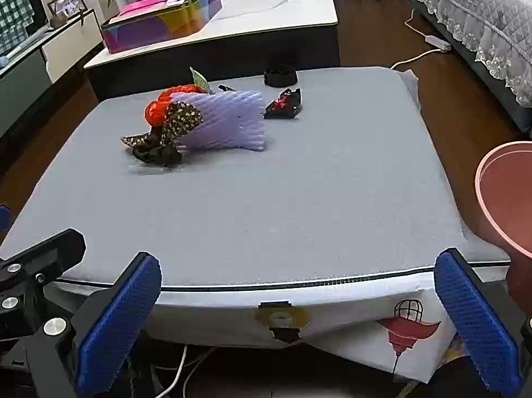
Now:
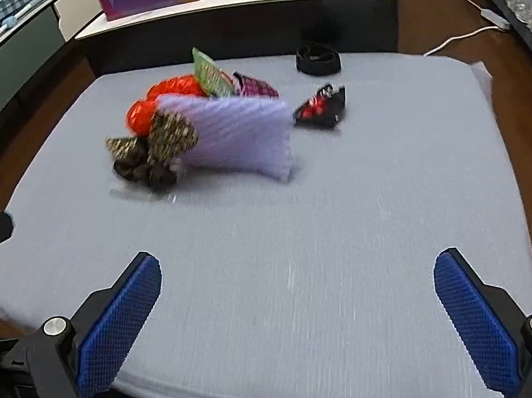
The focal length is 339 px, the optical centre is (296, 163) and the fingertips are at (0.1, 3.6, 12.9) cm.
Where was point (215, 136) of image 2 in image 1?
[212, 119]
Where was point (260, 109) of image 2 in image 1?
[244, 97]
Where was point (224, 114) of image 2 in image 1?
[219, 102]
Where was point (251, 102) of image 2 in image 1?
[238, 93]
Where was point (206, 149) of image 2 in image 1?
[204, 130]
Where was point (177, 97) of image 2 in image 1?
[184, 94]
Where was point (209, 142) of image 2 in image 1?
[207, 124]
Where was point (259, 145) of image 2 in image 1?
[242, 125]
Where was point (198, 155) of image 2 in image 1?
[198, 137]
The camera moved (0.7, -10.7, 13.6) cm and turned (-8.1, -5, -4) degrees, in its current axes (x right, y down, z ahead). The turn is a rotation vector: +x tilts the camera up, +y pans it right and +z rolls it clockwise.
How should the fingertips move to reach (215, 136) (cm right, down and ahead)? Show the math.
Same point in image 1: (212, 119)
Lens distortion: small
Without the rotation = (212, 119) rotated by (8.1, 5, 4) degrees = (246, 65)
Disparity in y = 65 − 136 = -71 px
Pixels from centre = 65 − 163 = -98 px
Depth = (focal length × move down − pixels from centre × move ahead) ÷ disparity = (339 × (-10.7) − (-98) × 13.6) ÷ (-71) = (-3627.3 − (-1332.8)) ÷ (-71) = -2294.5 ÷ (-71) = 32.3 cm
Right of the camera ≈ -7.9 cm
Down from the camera ≈ -2.6 cm
From the fingertips = (right, down, depth) − fingertips = (-7.9, -2.6, 32.3) − (0.1, 3.6, 12.9) = (-8.0, -6.2, 19.4) cm
Would closing now pinch that exact spot? no
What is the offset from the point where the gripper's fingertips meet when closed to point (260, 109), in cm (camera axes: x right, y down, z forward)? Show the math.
Same point in image 1: (244, 97)
Lens distortion: small
Without the rotation = (244, 97) rotated by (8.1, 5, 4) degrees = (279, 44)
Disparity in y = 44 − 109 = -65 px
Pixels from centre = 44 − 163 = -119 px
Depth = (focal length × move down − pixels from centre × move ahead) ÷ disparity = (339 × (-10.7) − (-119) × 13.6) ÷ (-65) = (-3627.3 − (-1618.4)) ÷ (-65) = -2008.9 ÷ (-65) = 30.9 cm
Right of the camera = (x − centre x) × depth ÷ focal length = (260 − 296) × 30.9 ÷ 339 = -3.3 cm
Down from the camera = (y − centre y) × depth ÷ focal length = (109 − 163) × 30.9 ÷ 339 = -4.9 cm
From the fingertips = (right, down, depth) − fingertips = (-3.3, -4.9, 30.9) − (0.1, 3.6, 12.9) = (-3.4, -8.5, 18.0) cm
Would closing now pinch that exact spot? no
